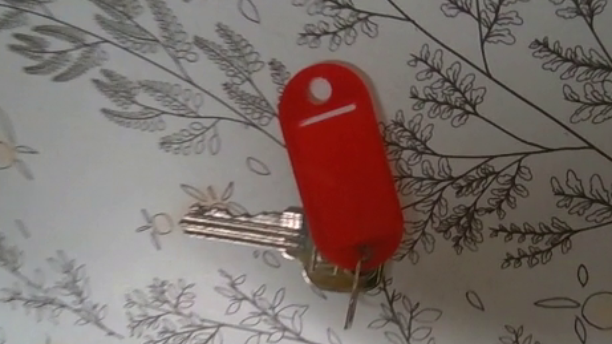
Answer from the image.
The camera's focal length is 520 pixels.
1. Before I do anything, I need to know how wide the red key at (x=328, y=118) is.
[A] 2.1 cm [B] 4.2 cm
A
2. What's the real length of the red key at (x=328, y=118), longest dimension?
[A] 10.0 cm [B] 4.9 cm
B
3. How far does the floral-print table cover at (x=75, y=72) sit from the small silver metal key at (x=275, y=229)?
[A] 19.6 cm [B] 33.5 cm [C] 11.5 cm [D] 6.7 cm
D
